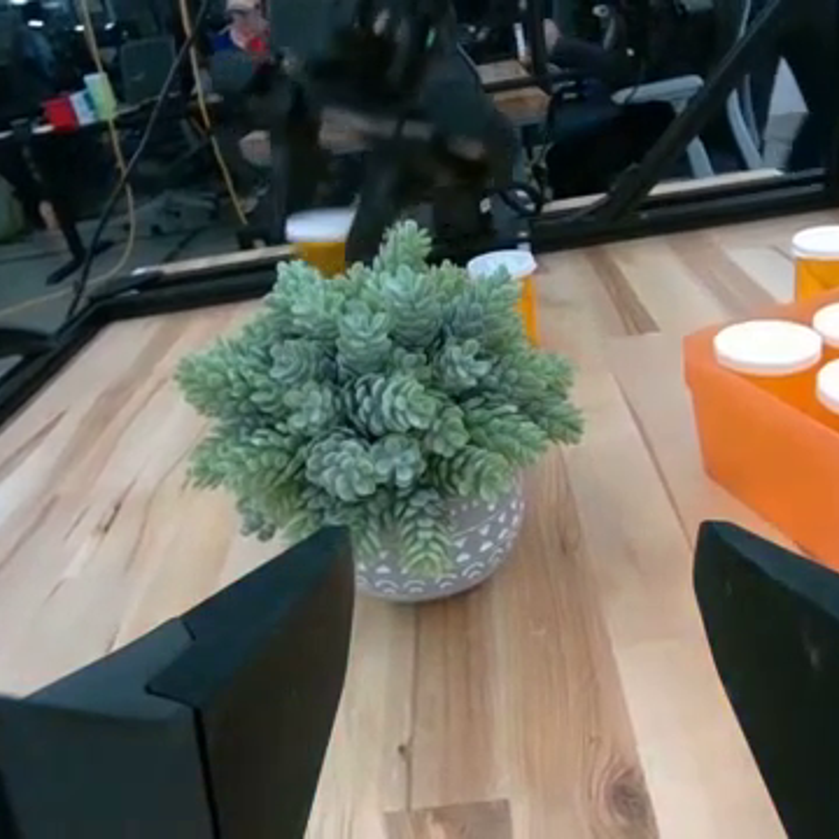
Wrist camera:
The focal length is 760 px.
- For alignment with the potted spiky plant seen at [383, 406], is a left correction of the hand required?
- yes
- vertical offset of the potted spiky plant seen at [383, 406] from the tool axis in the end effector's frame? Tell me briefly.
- Shift 2.5 cm down.
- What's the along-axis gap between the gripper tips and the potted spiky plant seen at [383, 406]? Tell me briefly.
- The potted spiky plant seen at [383, 406]: 14.6 cm.
